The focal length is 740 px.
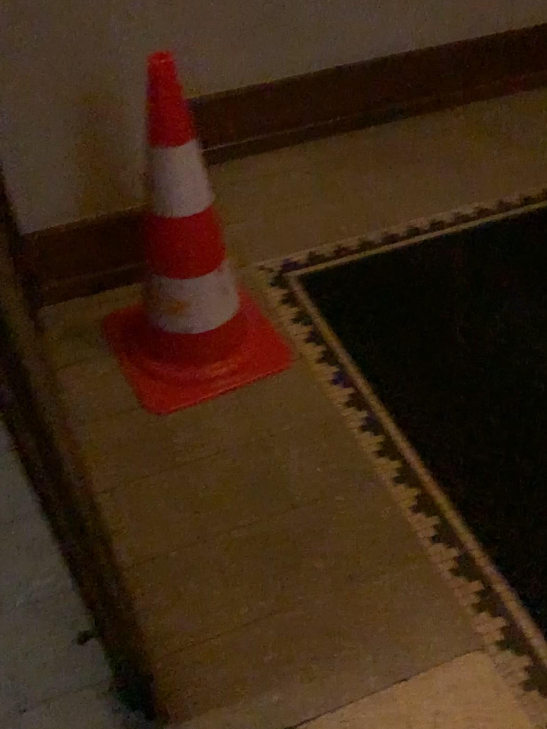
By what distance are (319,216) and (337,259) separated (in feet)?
0.69

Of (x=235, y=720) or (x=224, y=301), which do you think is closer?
(x=235, y=720)

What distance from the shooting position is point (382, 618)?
142 cm

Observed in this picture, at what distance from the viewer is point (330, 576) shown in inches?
58.2

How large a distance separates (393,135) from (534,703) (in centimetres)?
193

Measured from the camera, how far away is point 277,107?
98.0 inches

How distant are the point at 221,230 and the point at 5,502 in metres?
1.03

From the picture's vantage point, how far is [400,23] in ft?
8.15

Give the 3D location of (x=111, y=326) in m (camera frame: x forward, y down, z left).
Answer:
(1.97, -0.10, 0.43)

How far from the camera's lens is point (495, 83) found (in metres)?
2.76

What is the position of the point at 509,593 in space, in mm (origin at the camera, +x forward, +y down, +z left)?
(1456, 449, -462)

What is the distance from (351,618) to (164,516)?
0.44m

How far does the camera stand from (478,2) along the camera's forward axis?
8.37 feet

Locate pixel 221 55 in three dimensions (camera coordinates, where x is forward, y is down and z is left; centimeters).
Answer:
(230, -95, 16)

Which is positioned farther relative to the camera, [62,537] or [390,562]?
[390,562]

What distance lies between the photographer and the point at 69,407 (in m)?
1.75

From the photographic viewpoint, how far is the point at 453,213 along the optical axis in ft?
7.65

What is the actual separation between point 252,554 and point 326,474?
26 centimetres

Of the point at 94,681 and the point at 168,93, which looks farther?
the point at 168,93

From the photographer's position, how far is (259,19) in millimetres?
2278

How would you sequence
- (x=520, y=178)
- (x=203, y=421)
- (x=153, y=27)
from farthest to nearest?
1. (x=520, y=178)
2. (x=153, y=27)
3. (x=203, y=421)

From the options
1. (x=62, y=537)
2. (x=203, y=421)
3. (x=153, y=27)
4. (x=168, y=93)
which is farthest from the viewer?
(x=153, y=27)

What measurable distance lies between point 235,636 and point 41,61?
1280mm
